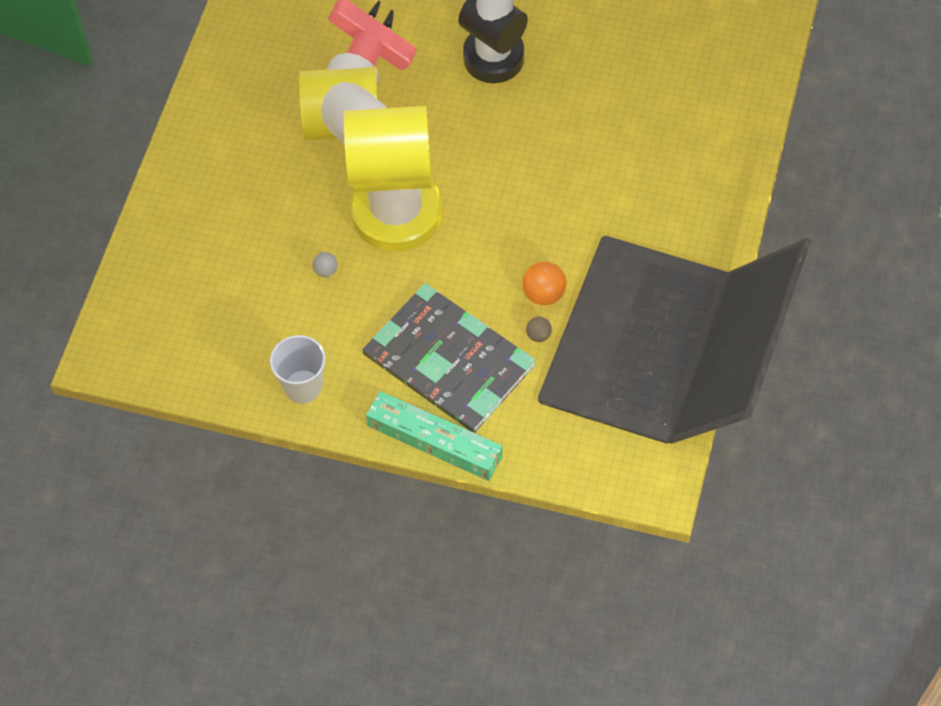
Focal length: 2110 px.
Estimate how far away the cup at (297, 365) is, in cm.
316.5
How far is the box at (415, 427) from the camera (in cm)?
321.8
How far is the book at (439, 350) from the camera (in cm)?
341.0
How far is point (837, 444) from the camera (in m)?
3.98
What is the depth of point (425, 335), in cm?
324.7
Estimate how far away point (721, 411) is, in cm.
306.3
